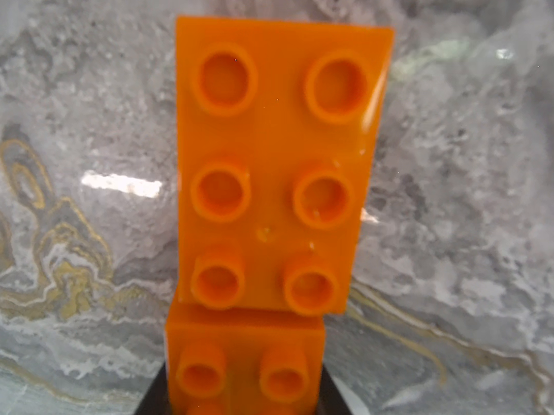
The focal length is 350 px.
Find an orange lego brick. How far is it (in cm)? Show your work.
Position in the image: (243, 358)
Opposite edges: (168, 394), (313, 412)
Span in the image = sqrt((313 - 168)^2 + (412 - 394)^2) = 146 px
Real span ≈ 3.1 cm
Distance from the camera = focal length * real span / span in the image = 350 * 3.1 / 146 = 7.4 cm
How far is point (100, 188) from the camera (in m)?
0.081
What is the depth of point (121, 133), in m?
0.076
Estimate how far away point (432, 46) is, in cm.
6.8
